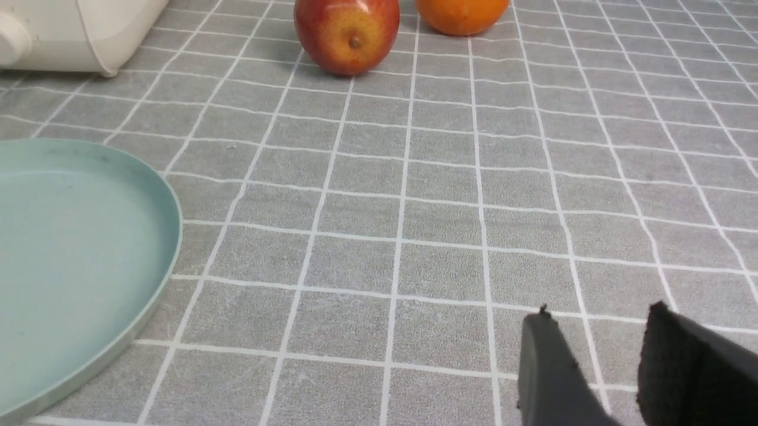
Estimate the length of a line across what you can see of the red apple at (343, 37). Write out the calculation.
Actual size ≈ 7.4 cm
Endpoints: (298, 37), (395, 37)
Size in pixels = 395 - 298 = 97 px
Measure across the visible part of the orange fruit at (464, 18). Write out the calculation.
Actual size ≈ 7.0 cm
Endpoints: (421, 18), (499, 18)
Size in pixels = 499 - 421 = 78 px
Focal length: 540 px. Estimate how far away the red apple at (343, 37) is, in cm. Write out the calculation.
Distance = focal length × actual size / size in pixels = 540 × 7.4 / 97 = 41.2 cm
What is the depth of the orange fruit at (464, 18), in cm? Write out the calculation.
Distance = focal length × actual size / size in pixels = 540 × 7.0 / 78 = 48.5 cm
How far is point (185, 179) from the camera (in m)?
0.330
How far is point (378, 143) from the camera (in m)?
0.372
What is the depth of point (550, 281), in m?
0.287
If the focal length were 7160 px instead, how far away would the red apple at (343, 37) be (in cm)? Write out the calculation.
Distance = focal length × actual size / size in pixels = 7160 × 7.4 / 97 = 546.2 cm
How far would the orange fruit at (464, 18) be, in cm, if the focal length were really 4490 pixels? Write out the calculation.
Distance = focal length × actual size / size in pixels = 4490 × 7.0 / 78 = 402.9 cm
